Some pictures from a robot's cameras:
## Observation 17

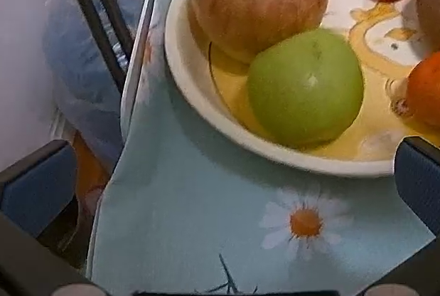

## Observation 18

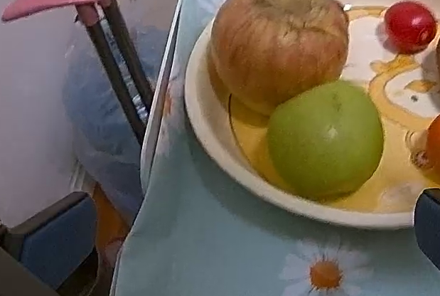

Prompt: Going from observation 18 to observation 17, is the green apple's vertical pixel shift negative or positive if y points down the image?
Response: Negative

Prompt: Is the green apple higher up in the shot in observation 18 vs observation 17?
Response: No

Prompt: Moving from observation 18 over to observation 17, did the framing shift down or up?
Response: Down

